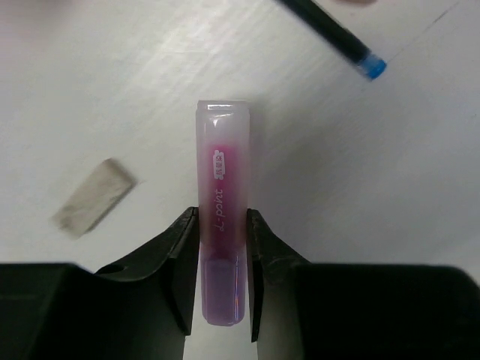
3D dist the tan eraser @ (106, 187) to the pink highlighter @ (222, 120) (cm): 8.8
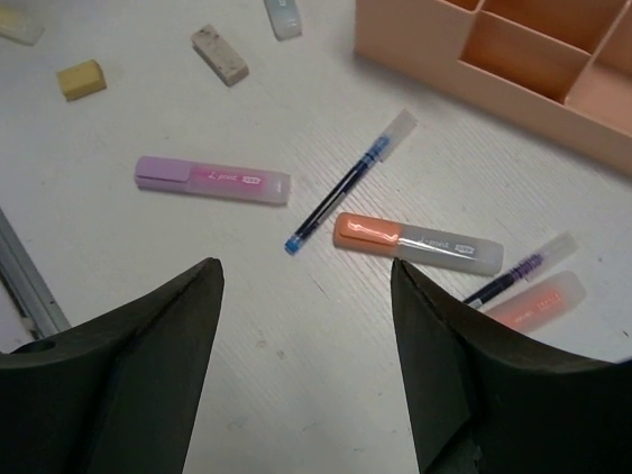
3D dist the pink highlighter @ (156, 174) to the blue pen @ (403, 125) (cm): 19.1
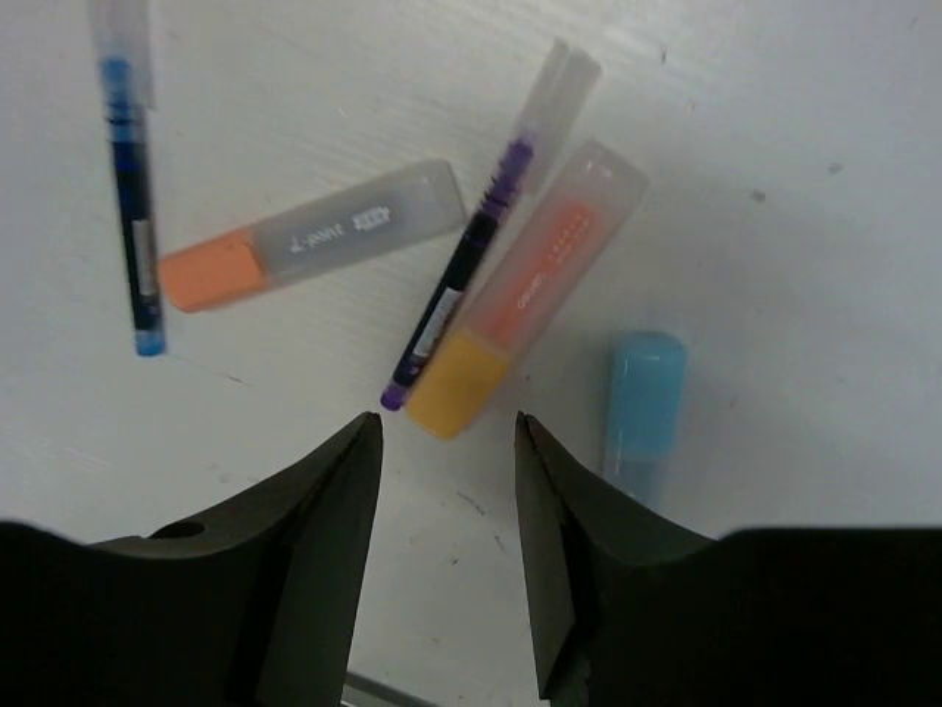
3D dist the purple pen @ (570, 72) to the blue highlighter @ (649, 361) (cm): 9.5
